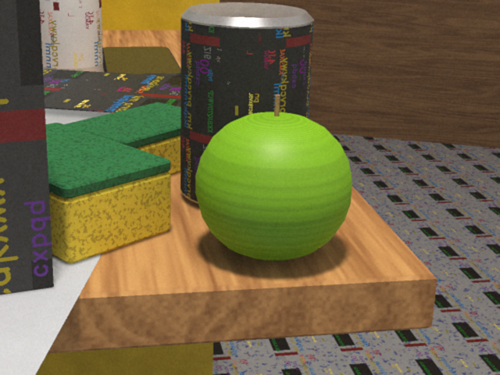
1. what is distance of the sponge located at x=103, y=193 to the camera
Reply in plain English.
Around 0.41 metres.
2. what is distance of the phone located at x=141, y=61 to the camera
Reply in plain English.
Around 0.86 metres.
3. what is distance of pixel x=288, y=185 to the camera
Reply in plain English.
Around 0.38 metres.
4. what is distance of pixel x=401, y=199 to the camera
Reply in plain English.
Around 2.97 metres.
5. what is distance of pixel x=495, y=280 to the camera
Reply in plain English.
Around 2.36 metres.
6. what is distance of pixel x=293, y=0 to the camera
Reply in plain English.
Around 3.62 metres.
7. i need the depth for pixel x=198, y=362
Reply in plain English.
It's roughly 1.28 metres from the lens.
8. Not the pixel distance, the real one: how far is the sponge located at x=103, y=193 from the phone located at x=141, y=61? Reply in plain English.
Best guess: 0.47 metres.
